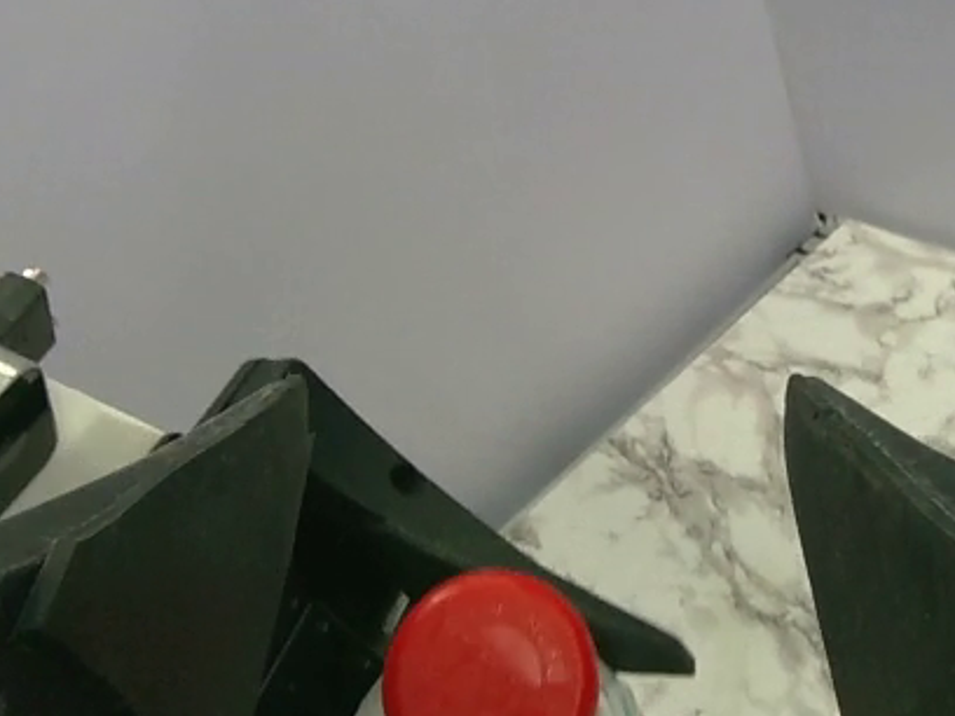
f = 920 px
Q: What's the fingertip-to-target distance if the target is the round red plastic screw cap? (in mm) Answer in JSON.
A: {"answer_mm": 41}
